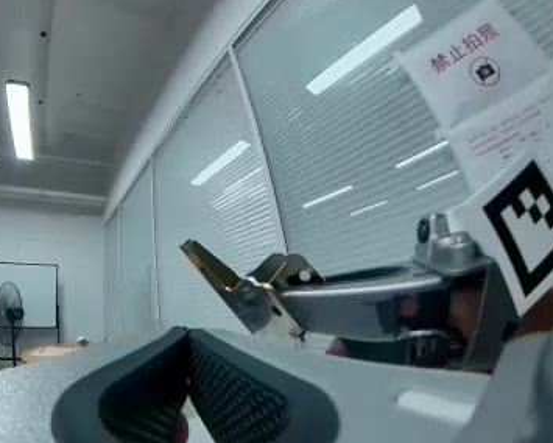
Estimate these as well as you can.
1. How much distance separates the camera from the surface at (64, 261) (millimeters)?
2476 millimeters.
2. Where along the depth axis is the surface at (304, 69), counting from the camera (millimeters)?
782 millimeters.
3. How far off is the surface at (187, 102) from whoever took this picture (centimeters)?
130.5 centimeters.
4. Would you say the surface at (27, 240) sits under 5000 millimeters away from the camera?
Yep.
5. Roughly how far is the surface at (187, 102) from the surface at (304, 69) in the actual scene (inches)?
33.9 inches.
